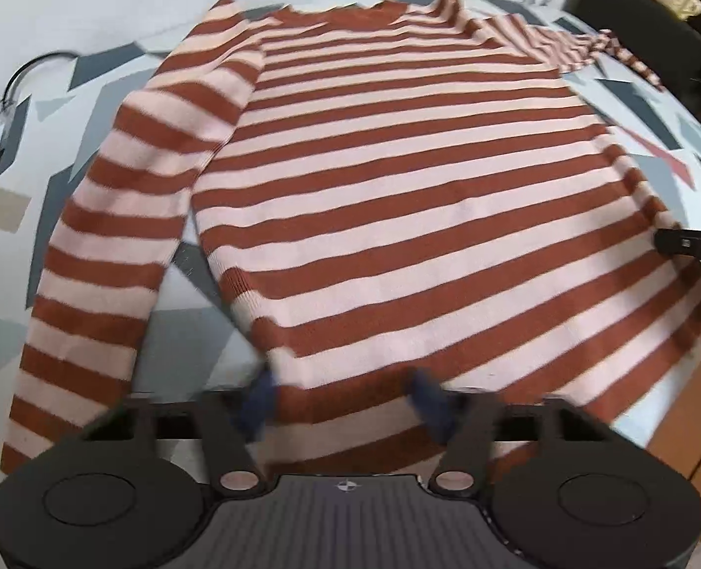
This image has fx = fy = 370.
The depth at the spot at (235, 114) is 24.4 cm.
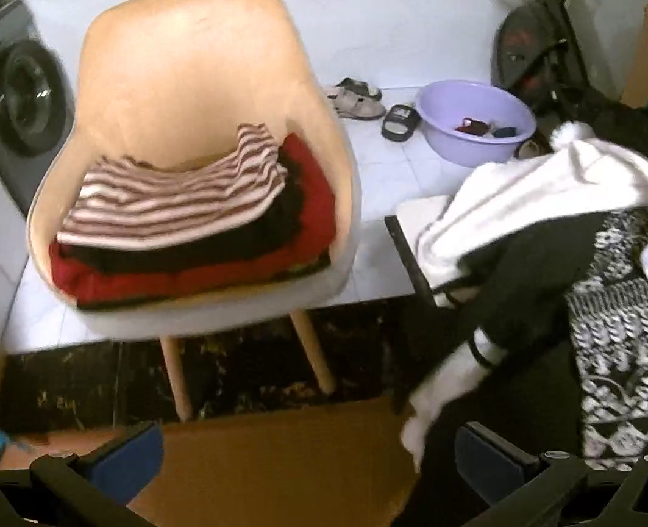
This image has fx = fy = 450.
The depth at the spot at (250, 162) is 71.0 cm.
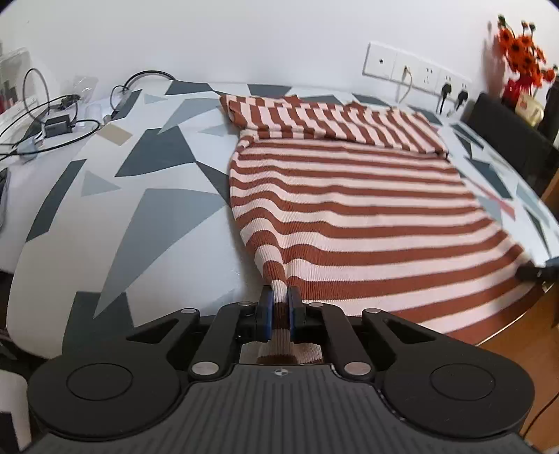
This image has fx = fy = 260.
The depth at the spot at (325, 92) is 58.9 cm.
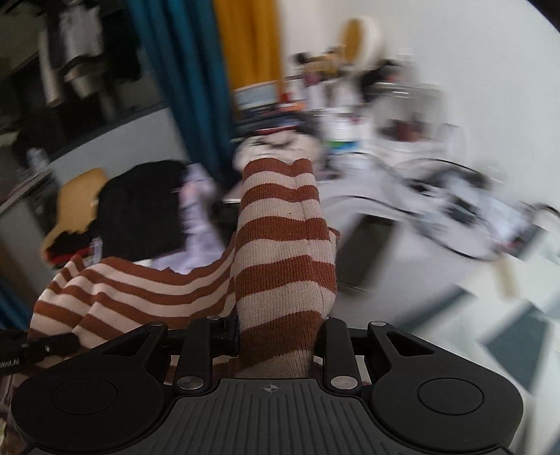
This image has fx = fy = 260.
The depth at the spot at (113, 118) is 215.7 cm.
